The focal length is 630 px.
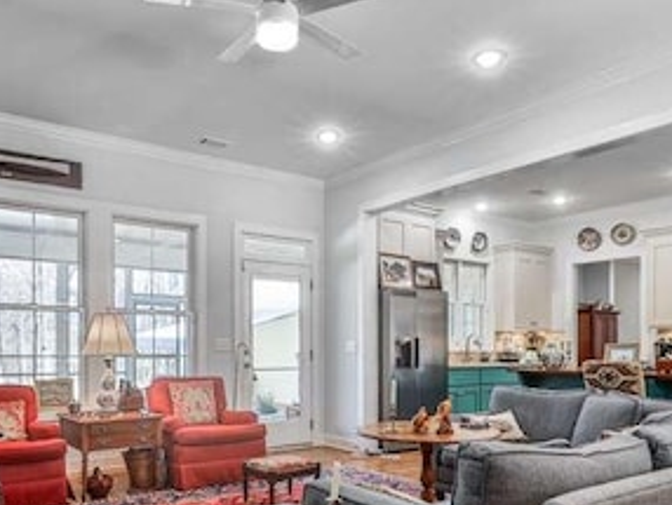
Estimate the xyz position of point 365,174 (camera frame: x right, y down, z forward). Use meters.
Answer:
(0.24, -0.74, 6.54)

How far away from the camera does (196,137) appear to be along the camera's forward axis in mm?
5548

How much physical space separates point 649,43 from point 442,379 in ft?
13.1

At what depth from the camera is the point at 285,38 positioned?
295 cm

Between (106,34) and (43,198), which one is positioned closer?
(106,34)

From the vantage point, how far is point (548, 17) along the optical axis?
374 cm

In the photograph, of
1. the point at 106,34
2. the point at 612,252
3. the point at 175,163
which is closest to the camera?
the point at 106,34

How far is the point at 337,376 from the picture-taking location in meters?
6.60

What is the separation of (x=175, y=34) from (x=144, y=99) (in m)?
1.11

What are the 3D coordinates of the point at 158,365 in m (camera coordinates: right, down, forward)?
(-1.70, 1.08, 5.67)

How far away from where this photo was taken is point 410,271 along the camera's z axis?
7122mm

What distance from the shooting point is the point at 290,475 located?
386 centimetres

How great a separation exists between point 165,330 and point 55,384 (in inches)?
47.4

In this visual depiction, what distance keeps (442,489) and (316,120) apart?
9.96 ft

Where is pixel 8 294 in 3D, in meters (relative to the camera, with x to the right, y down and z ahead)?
(-2.74, 0.36, 4.90)

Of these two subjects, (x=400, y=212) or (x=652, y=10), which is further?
(x=400, y=212)

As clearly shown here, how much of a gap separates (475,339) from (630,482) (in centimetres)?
657

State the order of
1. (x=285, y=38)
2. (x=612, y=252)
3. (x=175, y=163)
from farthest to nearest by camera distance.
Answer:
(x=612, y=252), (x=175, y=163), (x=285, y=38)

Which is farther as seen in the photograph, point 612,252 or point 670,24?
point 612,252

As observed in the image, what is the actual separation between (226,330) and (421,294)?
2.19 m

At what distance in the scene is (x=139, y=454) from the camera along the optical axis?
444cm

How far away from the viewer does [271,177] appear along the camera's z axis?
6.58 metres

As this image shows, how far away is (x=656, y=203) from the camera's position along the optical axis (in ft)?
26.6
